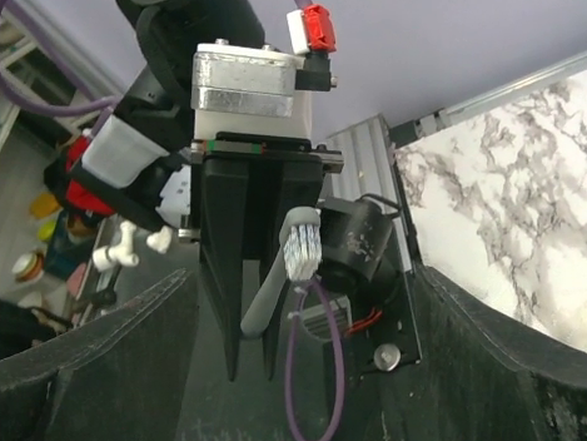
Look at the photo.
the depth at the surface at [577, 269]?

I'd say 475 mm.

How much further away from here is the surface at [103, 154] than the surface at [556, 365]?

419 mm more distance.

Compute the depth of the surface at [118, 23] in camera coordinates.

616 mm.

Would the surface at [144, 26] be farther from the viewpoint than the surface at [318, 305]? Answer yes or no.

No.

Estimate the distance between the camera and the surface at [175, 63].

293 mm or so.

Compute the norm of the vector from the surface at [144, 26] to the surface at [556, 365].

It comes to 270 mm.

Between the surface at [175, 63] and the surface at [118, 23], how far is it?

Just about 387 mm.

